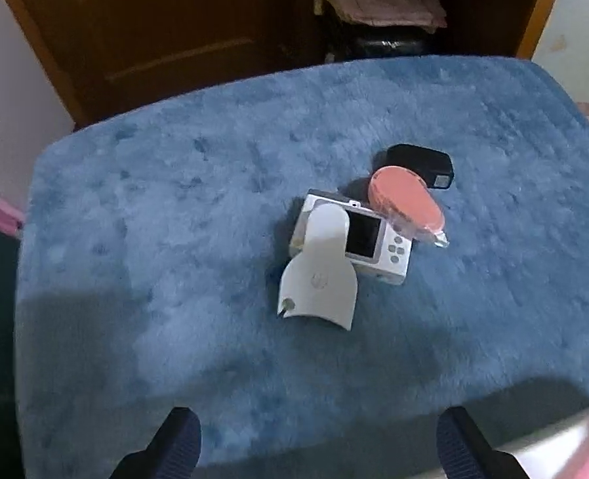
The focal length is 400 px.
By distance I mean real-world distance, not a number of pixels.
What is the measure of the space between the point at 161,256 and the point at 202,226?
4.2 centimetres

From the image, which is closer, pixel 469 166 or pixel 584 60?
pixel 469 166

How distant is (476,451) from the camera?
80mm

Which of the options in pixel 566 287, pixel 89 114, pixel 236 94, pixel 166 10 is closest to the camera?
pixel 566 287

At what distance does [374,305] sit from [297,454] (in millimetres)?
121

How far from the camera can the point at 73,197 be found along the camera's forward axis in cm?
36.7

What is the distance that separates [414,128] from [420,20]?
682mm

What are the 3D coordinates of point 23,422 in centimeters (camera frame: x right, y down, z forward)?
(-23.4, 14.1, 25.9)

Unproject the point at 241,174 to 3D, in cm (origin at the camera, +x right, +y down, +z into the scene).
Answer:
(-4.8, -5.9, 36.1)

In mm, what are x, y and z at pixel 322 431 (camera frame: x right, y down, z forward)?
(18, 128, 248)

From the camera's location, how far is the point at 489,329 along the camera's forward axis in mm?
276

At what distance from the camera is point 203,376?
273 mm

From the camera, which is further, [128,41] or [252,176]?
[128,41]

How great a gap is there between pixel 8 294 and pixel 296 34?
1165mm

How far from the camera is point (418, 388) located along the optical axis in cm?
25.8

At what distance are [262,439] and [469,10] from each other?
970mm

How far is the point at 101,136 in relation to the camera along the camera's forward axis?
408 mm

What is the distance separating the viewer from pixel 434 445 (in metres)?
0.237

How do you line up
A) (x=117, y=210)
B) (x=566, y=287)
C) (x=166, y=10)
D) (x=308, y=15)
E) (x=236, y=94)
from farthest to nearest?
1. (x=308, y=15)
2. (x=166, y=10)
3. (x=236, y=94)
4. (x=117, y=210)
5. (x=566, y=287)

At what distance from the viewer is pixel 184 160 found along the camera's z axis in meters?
0.375

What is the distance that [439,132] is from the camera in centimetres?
37.6

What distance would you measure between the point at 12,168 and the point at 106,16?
54.4 cm

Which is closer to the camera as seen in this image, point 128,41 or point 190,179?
point 190,179
